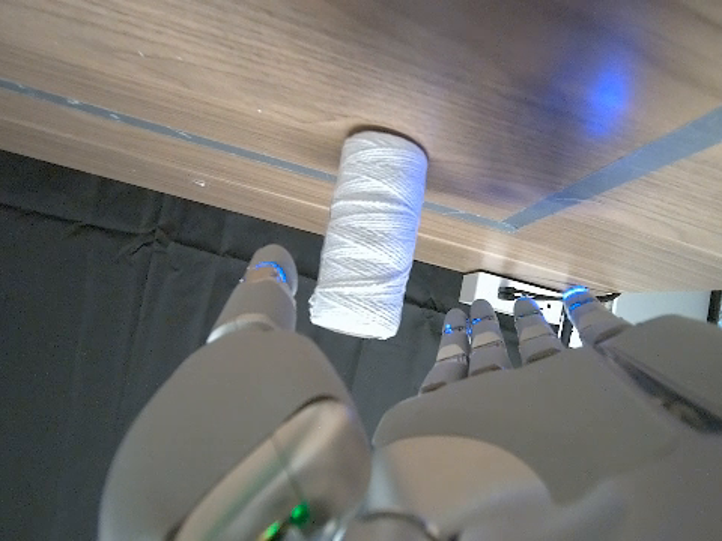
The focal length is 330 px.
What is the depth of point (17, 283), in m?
0.565
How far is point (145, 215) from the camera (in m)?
0.570
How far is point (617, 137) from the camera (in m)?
0.137
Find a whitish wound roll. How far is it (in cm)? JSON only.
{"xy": [379, 190], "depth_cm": 16.9}
